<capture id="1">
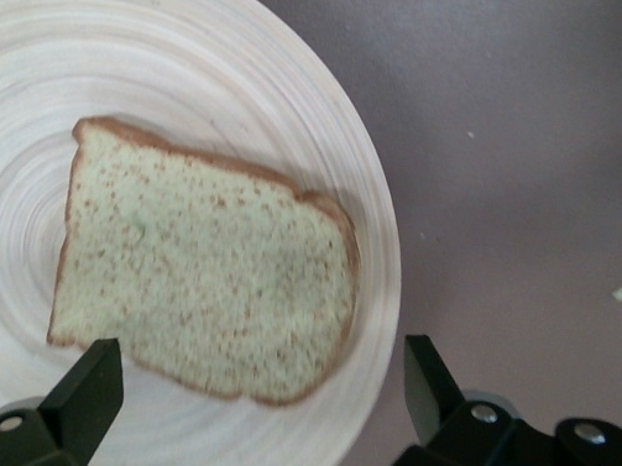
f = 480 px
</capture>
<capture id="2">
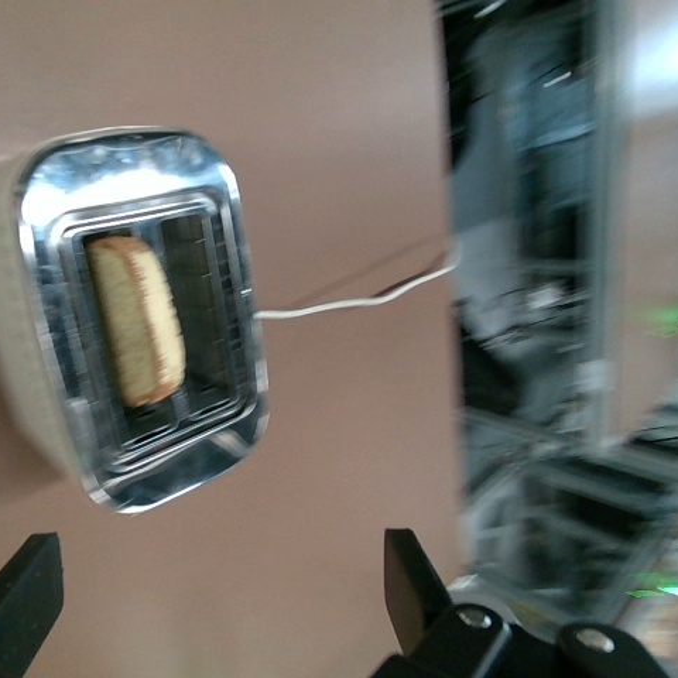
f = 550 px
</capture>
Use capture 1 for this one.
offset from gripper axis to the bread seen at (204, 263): left by 2.7 cm and up by 1.5 cm
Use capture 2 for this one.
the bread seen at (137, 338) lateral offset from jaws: left by 6.0 cm
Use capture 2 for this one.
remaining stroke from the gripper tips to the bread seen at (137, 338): 16.4 cm
